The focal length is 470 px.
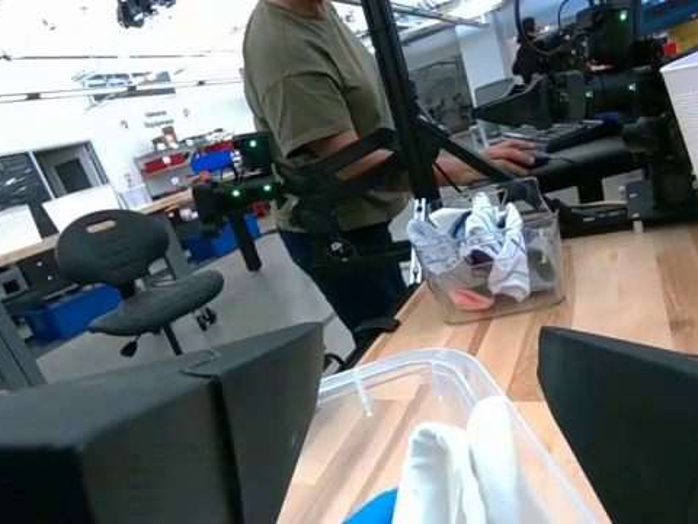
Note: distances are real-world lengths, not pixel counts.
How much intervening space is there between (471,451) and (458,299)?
0.428 m

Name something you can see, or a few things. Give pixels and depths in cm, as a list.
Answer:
- person [310,101]: 89.7 cm
- white cloth [451,465]: 12.9 cm

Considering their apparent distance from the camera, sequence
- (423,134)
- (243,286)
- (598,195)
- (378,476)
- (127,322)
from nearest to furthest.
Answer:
1. (378,476)
2. (423,134)
3. (598,195)
4. (127,322)
5. (243,286)

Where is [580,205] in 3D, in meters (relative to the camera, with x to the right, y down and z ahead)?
(0.394, -0.095, 0.772)

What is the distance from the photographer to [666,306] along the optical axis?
444 millimetres

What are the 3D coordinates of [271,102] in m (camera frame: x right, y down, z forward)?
(-0.147, -0.304, 0.918)

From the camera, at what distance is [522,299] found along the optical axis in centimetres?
53.0

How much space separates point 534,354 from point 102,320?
1.728m

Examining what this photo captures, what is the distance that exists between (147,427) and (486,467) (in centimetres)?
10.0

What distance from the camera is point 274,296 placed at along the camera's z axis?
3956 mm

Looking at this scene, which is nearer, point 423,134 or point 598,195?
point 423,134

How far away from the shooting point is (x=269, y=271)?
186.42 inches

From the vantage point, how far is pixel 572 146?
105.9 centimetres

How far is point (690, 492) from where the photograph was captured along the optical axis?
62 mm

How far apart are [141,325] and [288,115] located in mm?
1102

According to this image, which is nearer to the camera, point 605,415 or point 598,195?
point 605,415

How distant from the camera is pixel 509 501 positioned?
0.117m

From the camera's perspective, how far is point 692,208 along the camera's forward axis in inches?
23.91
